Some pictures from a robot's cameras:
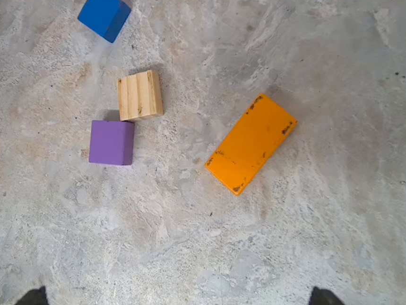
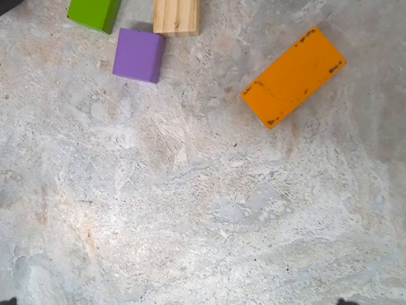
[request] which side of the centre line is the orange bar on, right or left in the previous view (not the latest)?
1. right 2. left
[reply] 1
